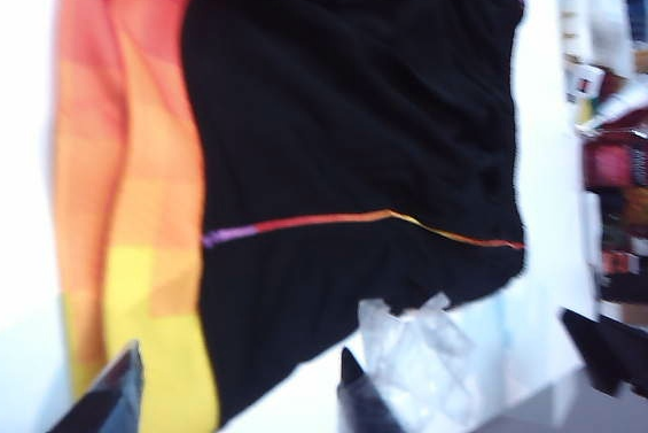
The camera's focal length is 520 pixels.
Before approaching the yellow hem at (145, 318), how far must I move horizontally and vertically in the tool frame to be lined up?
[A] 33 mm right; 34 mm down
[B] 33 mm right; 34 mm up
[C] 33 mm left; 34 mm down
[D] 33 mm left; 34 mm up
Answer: [C]
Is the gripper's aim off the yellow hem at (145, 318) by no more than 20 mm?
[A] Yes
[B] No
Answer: [B]
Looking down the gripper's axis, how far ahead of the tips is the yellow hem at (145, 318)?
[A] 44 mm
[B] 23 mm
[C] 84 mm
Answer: [A]
